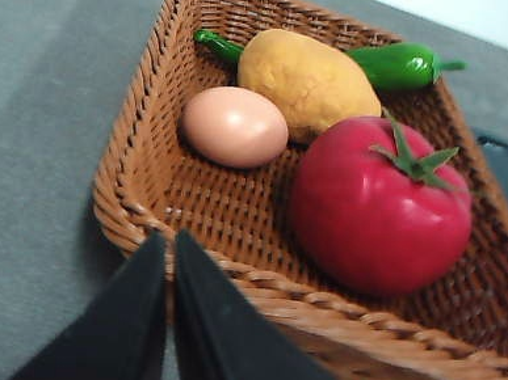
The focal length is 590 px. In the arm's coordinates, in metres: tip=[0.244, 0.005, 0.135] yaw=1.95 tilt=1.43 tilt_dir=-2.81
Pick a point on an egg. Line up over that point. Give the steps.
Egg: at (235, 126)
Where the gripper would land: below the picture
Offset right in the picture: about 0.056 m
Offset up in the picture: about 0.174 m
Picture right, in the arm's axes = (cos(yaw), sin(yaw)) = (cos(1.95), sin(1.95)) = (-0.370, 0.929)
Picture up, in the arm's axes = (-sin(yaw), cos(yaw)) = (-0.929, -0.370)
Move = offset right * picture right + offset up * picture up = 0.056 * (-0.370, 0.929) + 0.174 * (-0.929, -0.370) = (-0.182, -0.012) m
Target = tip + move = (0.244, 0.005) + (-0.182, -0.012) = (0.062, -0.007) m
Distance to move = sqrt((-0.182)^2 + (-0.012)^2) = 0.182 m
Lined up already (within 0.02 m)? 0.182 >= 0.02, so no
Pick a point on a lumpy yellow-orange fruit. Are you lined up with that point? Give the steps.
Lumpy yellow-orange fruit: at (307, 80)
Where the gripper would land: below the picture
Offset right in the picture: about 0.096 m
Offset up in the picture: about 0.214 m
Picture right, in the arm's axes = (cos(yaw), sin(yaw)) = (cos(1.95), sin(1.95)) = (-0.370, 0.929)
Picture up, in the arm's axes = (-sin(yaw), cos(yaw)) = (-0.929, -0.370)
Move = offset right * picture right + offset up * picture up = 0.096 * (-0.370, 0.929) + 0.214 * (-0.929, -0.370) = (-0.234, 0.010) m
Target = tip + move = (0.244, 0.005) + (-0.234, 0.010) = (0.010, 0.015) m
Distance to move = sqrt((-0.234)^2 + 0.010^2) = 0.234 m
Lined up (within 0.02 m)? 0.234 >= 0.02, so no
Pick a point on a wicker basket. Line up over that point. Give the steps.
Wicker basket: at (160, 185)
Where the gripper would land: below the picture
Offset right in the picture: about 0.024 m
Offset up in the picture: about 0.144 m
Picture right, in the arm's axes = (cos(yaw), sin(yaw)) = (cos(1.95), sin(1.95)) = (-0.370, 0.929)
Picture up, in the arm's axes = (-sin(yaw), cos(yaw)) = (-0.929, -0.370)
Move = offset right * picture right + offset up * picture up = 0.024 * (-0.370, 0.929) + 0.144 * (-0.929, -0.370) = (-0.143, -0.031) m
Target = tip + move = (0.244, 0.005) + (-0.143, -0.031) = (0.101, -0.026) m
Distance to move = sqrt((-0.143)^2 + (-0.031)^2) = 0.146 m
Lined up already (within 0.02 m)? 0.146 >= 0.02, so no
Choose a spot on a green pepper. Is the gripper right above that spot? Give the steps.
Green pepper: at (403, 66)
Where the gripper would land: below the picture
Offset right in the picture: about 0.172 m
Offset up in the picture: about 0.264 m
Picture right, in the arm's axes = (cos(yaw), sin(yaw)) = (cos(1.95), sin(1.95)) = (-0.370, 0.929)
Picture up, in the arm's axes = (-sin(yaw), cos(yaw)) = (-0.929, -0.370)
Move = offset right * picture right + offset up * picture up = 0.172 * (-0.370, 0.929) + 0.264 * (-0.929, -0.370) = (-0.309, 0.062) m
Target = tip + move = (0.244, 0.005) + (-0.309, 0.062) = (-0.065, 0.067) m
Distance to move = sqrt((-0.309)^2 + 0.062^2) = 0.315 m
Lined up (within 0.02 m)? 0.315 >= 0.02, so no
